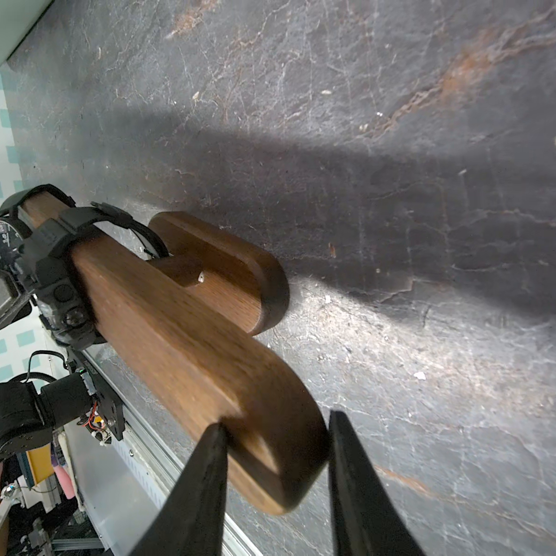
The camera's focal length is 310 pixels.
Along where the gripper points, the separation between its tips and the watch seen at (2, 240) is 12 cm.
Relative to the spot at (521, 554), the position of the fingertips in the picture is higher.
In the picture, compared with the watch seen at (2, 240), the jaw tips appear lower.
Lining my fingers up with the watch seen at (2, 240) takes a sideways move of 17 cm to the left.
